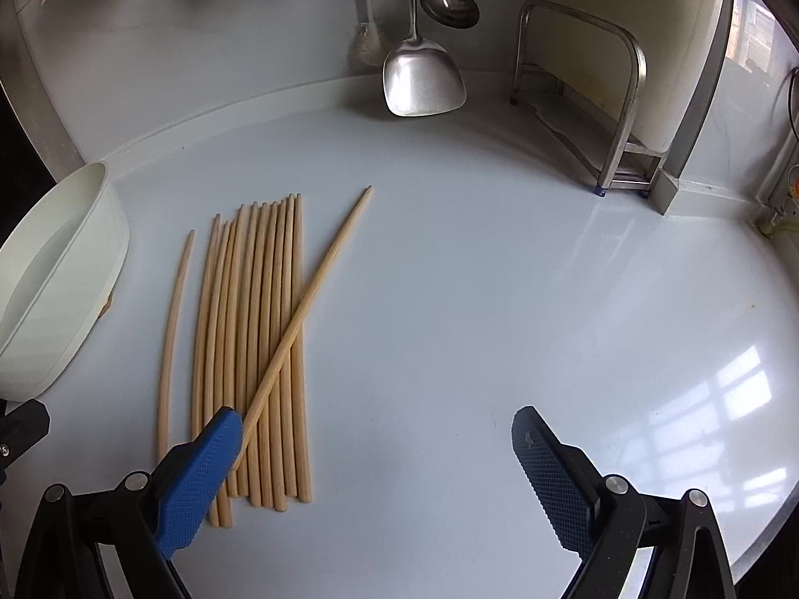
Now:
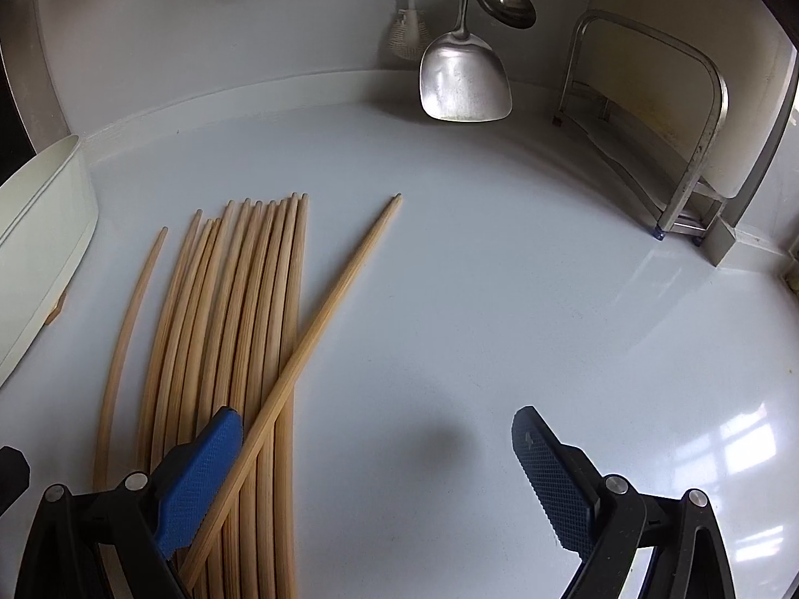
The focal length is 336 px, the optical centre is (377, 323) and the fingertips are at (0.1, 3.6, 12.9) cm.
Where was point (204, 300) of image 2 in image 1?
[232, 289]
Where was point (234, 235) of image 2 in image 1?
[249, 232]
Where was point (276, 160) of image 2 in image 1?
[273, 168]
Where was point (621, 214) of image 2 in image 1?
[565, 179]
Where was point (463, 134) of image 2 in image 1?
[425, 126]
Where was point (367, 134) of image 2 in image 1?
[344, 137]
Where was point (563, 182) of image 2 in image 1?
[515, 158]
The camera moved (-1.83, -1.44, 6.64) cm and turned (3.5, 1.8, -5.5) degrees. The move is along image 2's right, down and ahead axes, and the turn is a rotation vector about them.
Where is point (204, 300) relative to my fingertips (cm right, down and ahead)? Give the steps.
Same point in image 1: (232, 289)
Lens distortion: too large to triangulate
Depth by eye ≈ 16.1 cm
Right of the camera ≈ -9.2 cm
Down from the camera ≈ -1.2 cm
Offset = (right, down, depth) - fingertips = (-9.2, -1.2, 16.1) - (0.1, 3.6, 12.9) = (-9.3, -4.8, 3.2) cm
Between the fingers? no
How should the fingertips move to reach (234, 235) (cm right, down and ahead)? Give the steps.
Same point in image 1: (249, 232)
Lens distortion: small
Corrected for the turn = (249, 232) rotated by (-3.5, -1.8, 5.5) degrees = (247, 240)
Shift in x = 247 - 234 = 13 px
Pixels from centre = 247 - 377 = -130 px
Depth = (focal length · move right - pixels from centre · move ahead) / shift = (336 · (-1.83) - (-130) · 6.64) / 13 = (-614.88 - (-863.2)) / 13 = 248.32 / 13 = 19.1 cm
Right of the camera ≈ -8.9 cm
Down from the camera ≈ -5.5 cm
Offset = (right, down, depth) - fingertips = (-8.9, -5.5, 19.1) - (0.1, 3.6, 12.9) = (-9.0, -9.1, 6.2) cm
Between the fingers? no
